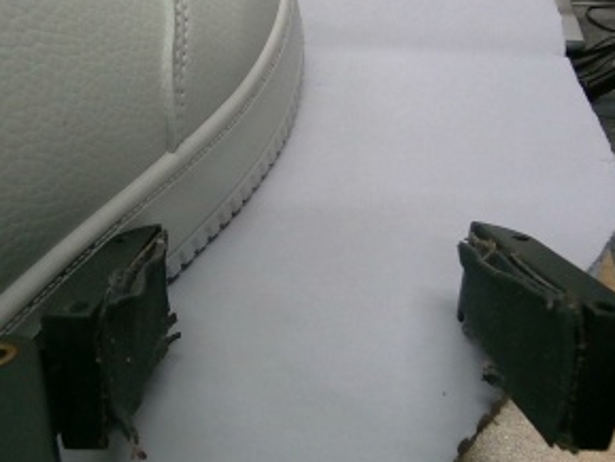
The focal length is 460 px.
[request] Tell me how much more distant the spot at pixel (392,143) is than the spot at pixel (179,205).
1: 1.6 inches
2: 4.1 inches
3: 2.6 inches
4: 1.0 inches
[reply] 1: 1.6 inches
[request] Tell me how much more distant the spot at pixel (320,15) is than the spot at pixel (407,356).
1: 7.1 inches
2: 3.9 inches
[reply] 2: 3.9 inches
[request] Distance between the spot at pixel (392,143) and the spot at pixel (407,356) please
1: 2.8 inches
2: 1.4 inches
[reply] 1: 2.8 inches
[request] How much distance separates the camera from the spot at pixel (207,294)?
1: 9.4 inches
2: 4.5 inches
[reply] 2: 4.5 inches
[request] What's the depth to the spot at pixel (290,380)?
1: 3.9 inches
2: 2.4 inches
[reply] 1: 3.9 inches
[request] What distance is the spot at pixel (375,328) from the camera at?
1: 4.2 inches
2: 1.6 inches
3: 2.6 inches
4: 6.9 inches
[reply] 1: 4.2 inches
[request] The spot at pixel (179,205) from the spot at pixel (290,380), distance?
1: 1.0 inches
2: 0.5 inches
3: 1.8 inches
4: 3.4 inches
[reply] 3: 1.8 inches
